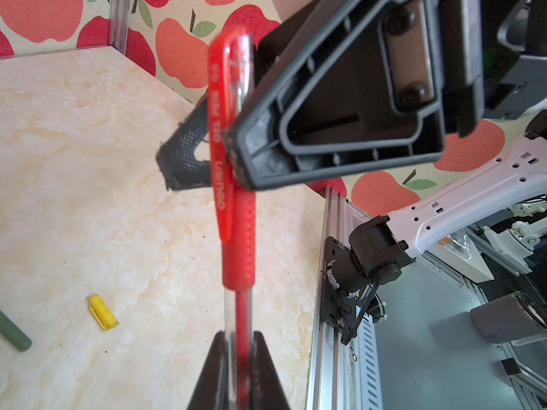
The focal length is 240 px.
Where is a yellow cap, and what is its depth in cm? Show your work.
Location: (104, 317)
Endpoints: (89, 296), (112, 328)
Size in pixels = sqrt((112 - 89)**2 + (328 - 296)**2) = 39 px
Actual size ~ 4.2 cm
Depth = focal length * actual size / size in pixels = 240 * 4.2 / 39 = 25.8 cm
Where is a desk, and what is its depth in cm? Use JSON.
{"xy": [46, 142], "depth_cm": 38.1}
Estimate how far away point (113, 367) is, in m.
0.252
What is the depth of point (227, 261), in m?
0.066
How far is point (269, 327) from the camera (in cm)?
36.0
